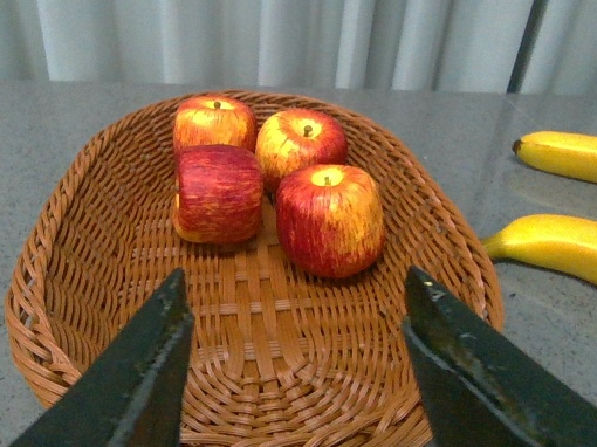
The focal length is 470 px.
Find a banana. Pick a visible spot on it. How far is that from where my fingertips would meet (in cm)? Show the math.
Where the fingertips would meet: pixel (285, 273), depth ≈ 10.2 cm
Banana: pixel (576, 156), depth ≈ 42.7 cm
Forward = object depth - fingertip depth = 42.7 - 10.2 = 32.5 cm
Right of the fingertips ≈ 29.8 cm
Down from the fingertips ≈ -3.9 cm
Total distance = √(forward² + right² + down²) = √(32.5² + 29.8² + (-3.9)²) = 44.3 cm
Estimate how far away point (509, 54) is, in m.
0.62
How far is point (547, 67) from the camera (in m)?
0.64
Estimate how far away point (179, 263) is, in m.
0.31
